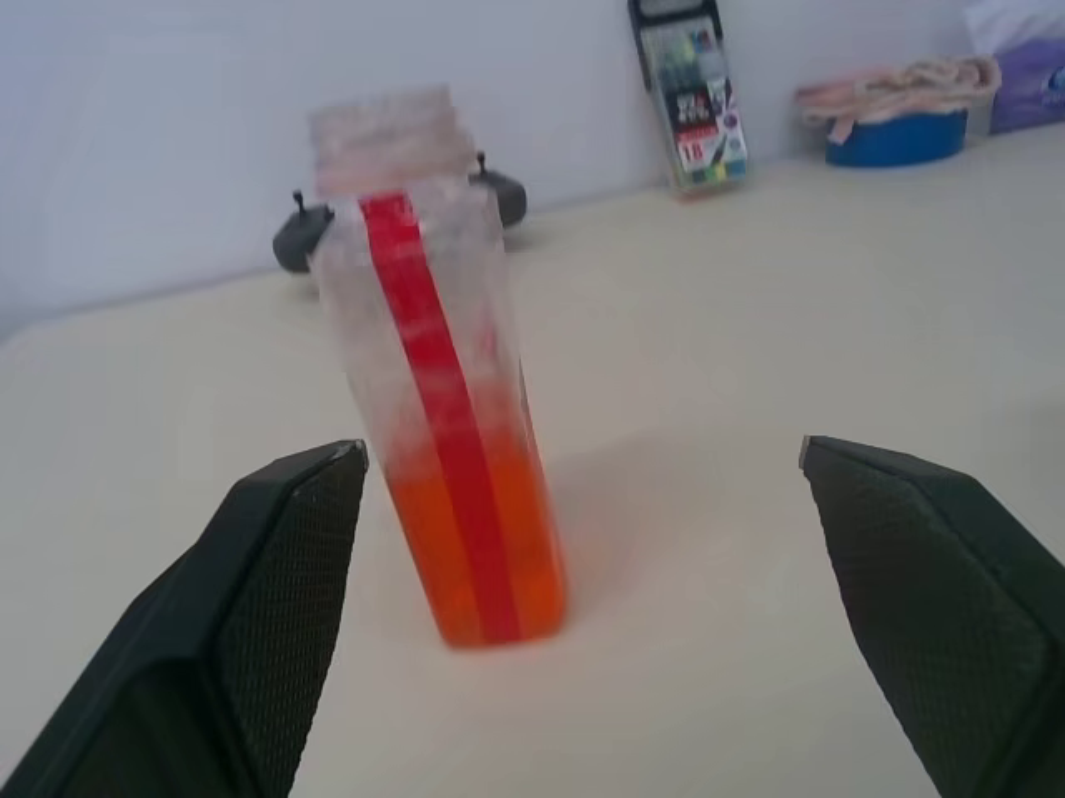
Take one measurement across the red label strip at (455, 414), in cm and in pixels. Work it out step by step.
Physical size ≈ 1.2 cm
Opposite edges: (429, 422), (473, 409)
Size in the image = √((473 - 429)² + (422 - 409)²) = 46 px
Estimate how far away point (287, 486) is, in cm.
7.7
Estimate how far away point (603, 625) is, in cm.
20.8
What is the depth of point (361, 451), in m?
0.106
